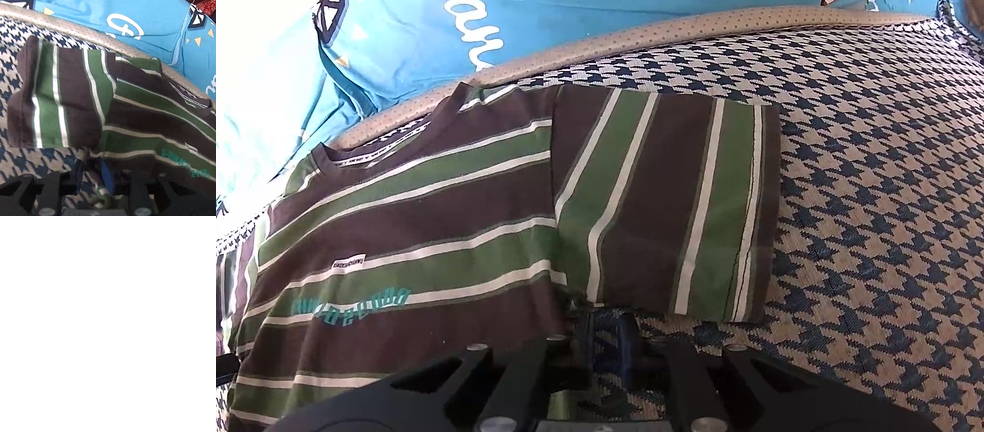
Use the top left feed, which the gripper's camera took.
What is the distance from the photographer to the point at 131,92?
237 millimetres

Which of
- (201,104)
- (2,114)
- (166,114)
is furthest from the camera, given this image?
(201,104)

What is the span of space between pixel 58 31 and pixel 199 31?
0.30 m

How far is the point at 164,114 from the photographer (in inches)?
9.74

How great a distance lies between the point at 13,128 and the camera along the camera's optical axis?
0.15 meters

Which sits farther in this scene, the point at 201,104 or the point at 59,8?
the point at 201,104

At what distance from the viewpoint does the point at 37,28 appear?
0.806 ft

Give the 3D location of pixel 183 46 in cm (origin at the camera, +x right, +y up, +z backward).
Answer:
(17.0, 14.0, -31.7)

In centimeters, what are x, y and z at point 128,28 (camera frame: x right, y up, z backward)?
(4.4, 16.1, -30.0)

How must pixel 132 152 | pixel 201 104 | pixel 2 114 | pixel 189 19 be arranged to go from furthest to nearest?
pixel 201 104
pixel 189 19
pixel 132 152
pixel 2 114

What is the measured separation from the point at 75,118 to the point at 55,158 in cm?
4.9

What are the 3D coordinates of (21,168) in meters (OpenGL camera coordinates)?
(-0.083, -0.057, -0.133)

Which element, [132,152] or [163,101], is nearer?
[132,152]

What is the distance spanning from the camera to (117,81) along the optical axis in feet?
0.77

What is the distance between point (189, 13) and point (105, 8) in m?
0.18

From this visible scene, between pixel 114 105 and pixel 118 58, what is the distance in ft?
0.31

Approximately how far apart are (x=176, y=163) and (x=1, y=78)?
0.876 feet

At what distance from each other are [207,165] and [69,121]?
0.25m

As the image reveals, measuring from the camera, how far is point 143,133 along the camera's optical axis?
0.21 metres

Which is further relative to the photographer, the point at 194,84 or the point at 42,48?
the point at 194,84

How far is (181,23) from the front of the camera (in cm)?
29.0

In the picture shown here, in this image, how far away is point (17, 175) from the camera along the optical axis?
12.7cm

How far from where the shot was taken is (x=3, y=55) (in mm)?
186
